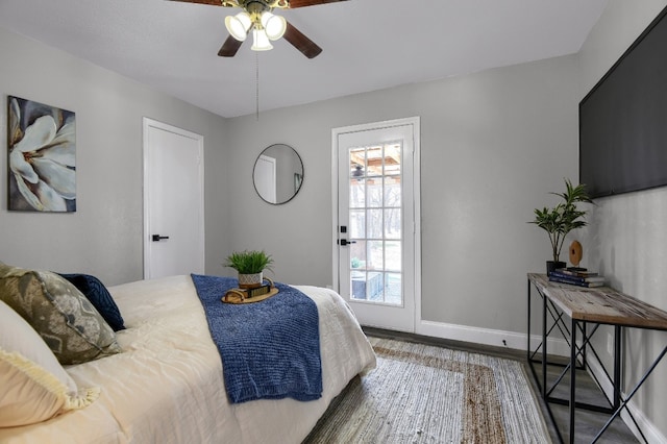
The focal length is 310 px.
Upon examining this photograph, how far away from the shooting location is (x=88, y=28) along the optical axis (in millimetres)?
2217

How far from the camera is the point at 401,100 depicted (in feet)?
10.5

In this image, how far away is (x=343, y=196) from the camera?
11.4 feet

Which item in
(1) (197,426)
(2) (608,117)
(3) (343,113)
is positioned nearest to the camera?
(1) (197,426)

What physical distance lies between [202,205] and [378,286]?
2.28 m

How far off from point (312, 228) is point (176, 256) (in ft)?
4.99

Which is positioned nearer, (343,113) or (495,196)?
(495,196)

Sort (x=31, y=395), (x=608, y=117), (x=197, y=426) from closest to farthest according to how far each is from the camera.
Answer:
1. (x=31, y=395)
2. (x=197, y=426)
3. (x=608, y=117)

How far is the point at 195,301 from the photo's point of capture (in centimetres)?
182

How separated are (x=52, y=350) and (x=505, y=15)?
2.96 m

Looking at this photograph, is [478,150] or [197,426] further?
[478,150]

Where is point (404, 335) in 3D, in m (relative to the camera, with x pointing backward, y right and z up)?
(-3.11, 0.71, -1.12)

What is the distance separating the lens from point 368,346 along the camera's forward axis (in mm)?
2148

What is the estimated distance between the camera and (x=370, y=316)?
332 cm

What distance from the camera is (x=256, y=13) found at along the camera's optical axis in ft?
5.49

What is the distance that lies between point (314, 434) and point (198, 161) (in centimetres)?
316

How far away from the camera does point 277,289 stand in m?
2.01

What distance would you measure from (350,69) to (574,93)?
1.87m

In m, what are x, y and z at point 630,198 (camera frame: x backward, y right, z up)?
(-1.75, 1.65, 0.13)

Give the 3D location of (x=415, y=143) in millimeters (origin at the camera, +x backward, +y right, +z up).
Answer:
(-3119, 811, 780)

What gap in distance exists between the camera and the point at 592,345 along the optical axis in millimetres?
2293

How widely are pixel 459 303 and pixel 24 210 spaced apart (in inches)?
140
